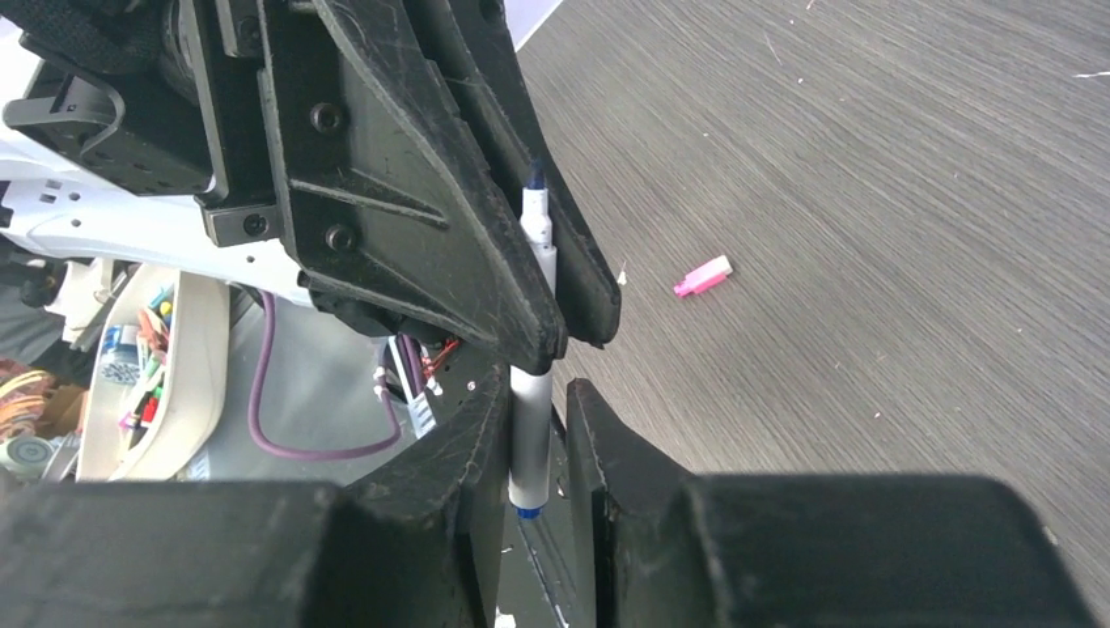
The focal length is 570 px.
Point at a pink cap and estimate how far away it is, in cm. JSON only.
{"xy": [707, 275], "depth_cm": 38.3}
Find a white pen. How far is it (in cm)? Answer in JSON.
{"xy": [529, 457], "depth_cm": 12.9}
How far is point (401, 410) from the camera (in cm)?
53.6
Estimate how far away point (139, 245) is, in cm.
37.7
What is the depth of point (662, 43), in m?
0.487
